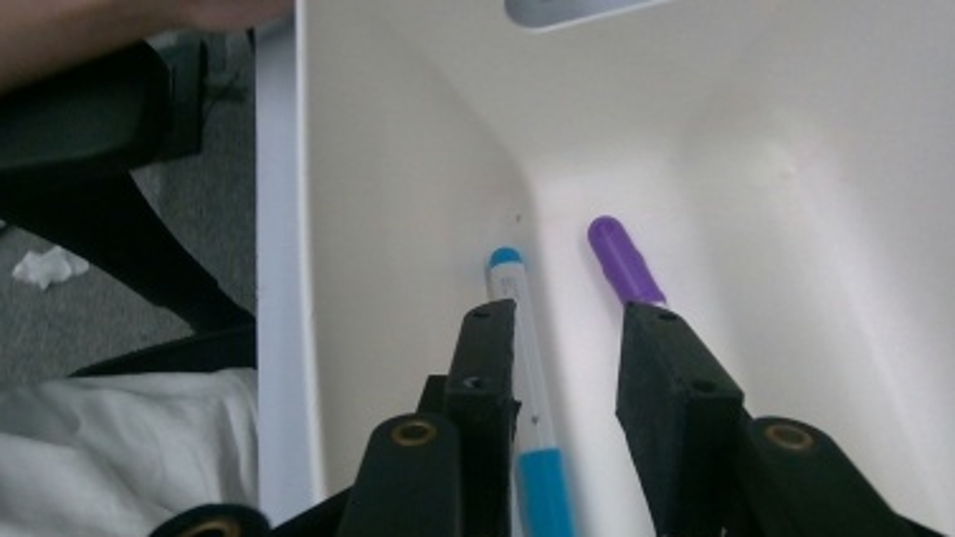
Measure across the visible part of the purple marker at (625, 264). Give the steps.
Real size ≈ 1.7 cm
Opposite edges: (607, 275), (642, 255)
Size in pixels = √((642 - 607)² + (275 - 255)²) = 40 px
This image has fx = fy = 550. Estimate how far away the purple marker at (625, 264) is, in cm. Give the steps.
Distance = focal length × real size / size in pixels = 550 × 1.7 / 40 = 23.4 cm
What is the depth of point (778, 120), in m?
0.235
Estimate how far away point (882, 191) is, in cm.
21.3
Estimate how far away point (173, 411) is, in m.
0.341
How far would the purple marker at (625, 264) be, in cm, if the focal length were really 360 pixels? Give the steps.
Distance = focal length × real size / size in pixels = 360 × 1.7 / 40 = 15.3 cm
